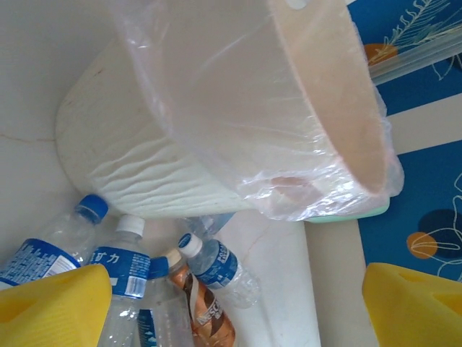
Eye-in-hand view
Query: Width of the white-capped bottle at pixel 214,264 please.
Result: 0.059 m
Query: Now find how far the white-capped bottle at pixel 214,264 is from the white cap at pixel 131,223.
Result: 0.136 m
Query: depth of the white cap at pixel 131,223
Result: 0.332 m
